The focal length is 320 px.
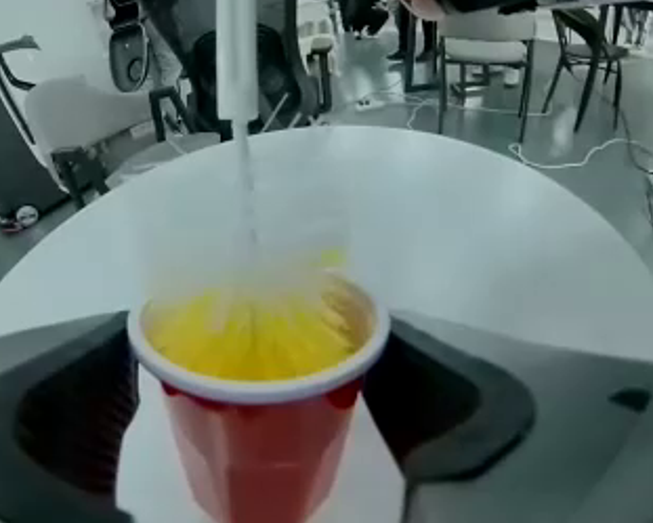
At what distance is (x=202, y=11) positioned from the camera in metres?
0.700

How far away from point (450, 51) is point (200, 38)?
125.2cm

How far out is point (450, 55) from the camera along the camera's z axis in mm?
1381

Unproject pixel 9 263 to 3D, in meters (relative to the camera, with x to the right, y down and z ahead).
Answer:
(-1.652, 0.145, 1.218)

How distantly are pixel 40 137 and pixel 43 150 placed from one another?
0.187ft

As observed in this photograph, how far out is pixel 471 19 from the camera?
1.130 metres

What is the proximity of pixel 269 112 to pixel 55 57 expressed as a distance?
2445mm

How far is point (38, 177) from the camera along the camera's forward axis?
1.351m

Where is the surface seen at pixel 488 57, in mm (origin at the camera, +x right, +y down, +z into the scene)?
(847, -919, 1303)

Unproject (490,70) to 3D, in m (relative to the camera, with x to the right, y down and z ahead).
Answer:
(1.430, -1.445, 2.228)

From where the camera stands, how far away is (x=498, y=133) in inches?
63.51

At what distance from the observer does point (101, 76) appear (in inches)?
77.90

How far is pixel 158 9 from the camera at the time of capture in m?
0.661

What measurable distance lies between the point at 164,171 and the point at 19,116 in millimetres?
1797

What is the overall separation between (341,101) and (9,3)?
116.57 inches

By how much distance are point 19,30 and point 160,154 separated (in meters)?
2.392

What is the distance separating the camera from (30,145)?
1233 mm

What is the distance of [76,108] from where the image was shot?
75.0 cm
